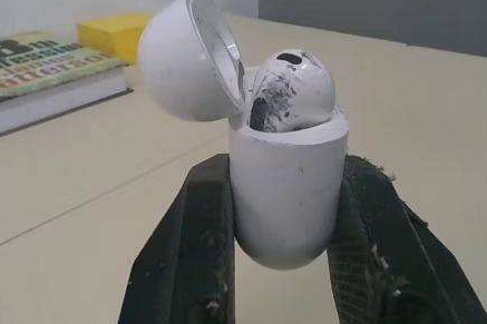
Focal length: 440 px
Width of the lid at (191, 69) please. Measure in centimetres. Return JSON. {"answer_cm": 1.7}
